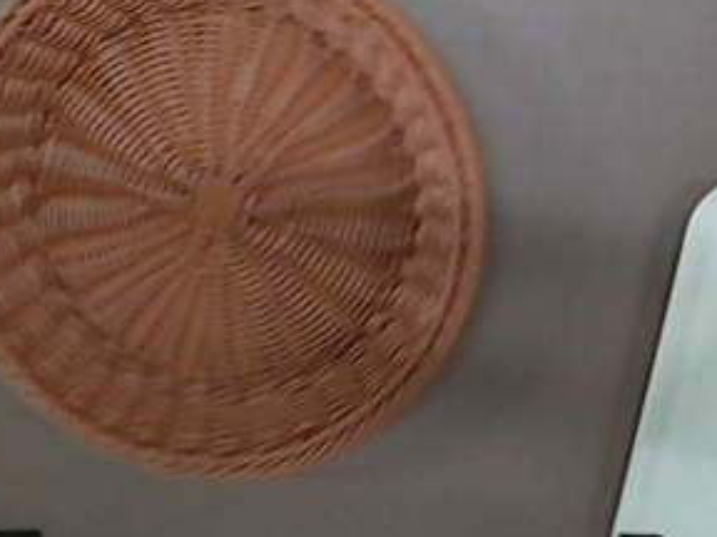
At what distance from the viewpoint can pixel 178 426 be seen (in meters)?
0.560

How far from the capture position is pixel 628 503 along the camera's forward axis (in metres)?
0.576

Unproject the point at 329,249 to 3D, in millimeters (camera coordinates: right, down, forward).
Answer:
(-15, -11, 548)

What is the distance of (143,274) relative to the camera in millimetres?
567

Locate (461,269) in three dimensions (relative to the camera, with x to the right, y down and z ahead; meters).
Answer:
(0.054, 0.000, 0.499)

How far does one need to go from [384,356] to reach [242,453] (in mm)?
96

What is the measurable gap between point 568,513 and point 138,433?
10.23 inches

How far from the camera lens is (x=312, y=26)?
0.513 metres

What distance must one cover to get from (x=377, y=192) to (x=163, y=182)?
0.123 m

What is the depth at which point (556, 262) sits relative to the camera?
1.813 ft

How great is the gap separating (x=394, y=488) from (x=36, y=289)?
242 millimetres

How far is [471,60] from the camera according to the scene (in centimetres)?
53.2

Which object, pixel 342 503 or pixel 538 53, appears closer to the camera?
pixel 538 53

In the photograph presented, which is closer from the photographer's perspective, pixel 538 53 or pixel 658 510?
pixel 538 53

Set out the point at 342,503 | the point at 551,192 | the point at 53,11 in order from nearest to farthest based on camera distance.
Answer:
1. the point at 53,11
2. the point at 551,192
3. the point at 342,503

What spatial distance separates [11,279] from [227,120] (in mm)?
152

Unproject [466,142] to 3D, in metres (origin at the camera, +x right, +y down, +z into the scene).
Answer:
(0.055, -0.064, 0.485)

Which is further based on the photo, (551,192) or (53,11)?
(551,192)

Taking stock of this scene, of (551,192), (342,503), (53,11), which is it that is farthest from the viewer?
(342,503)

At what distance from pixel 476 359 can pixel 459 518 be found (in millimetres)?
103

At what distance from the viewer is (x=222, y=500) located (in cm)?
60.8

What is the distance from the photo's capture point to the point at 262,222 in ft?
1.805

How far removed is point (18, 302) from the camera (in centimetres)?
55.6
